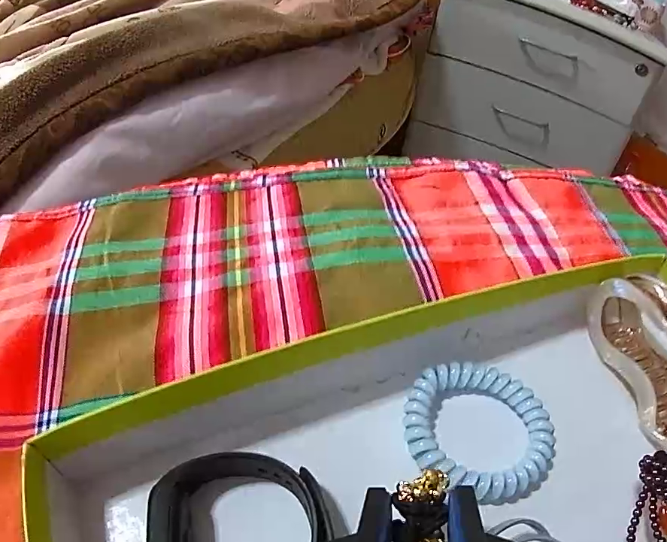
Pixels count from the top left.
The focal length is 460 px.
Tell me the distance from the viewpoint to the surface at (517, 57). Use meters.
0.683 meters
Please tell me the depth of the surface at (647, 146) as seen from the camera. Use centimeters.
84.2 centimeters
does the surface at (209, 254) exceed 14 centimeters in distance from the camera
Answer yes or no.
Yes
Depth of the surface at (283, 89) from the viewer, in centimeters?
48.6 centimeters
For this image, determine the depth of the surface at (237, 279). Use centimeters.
19.2 centimeters
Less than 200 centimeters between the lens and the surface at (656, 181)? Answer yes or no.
Yes
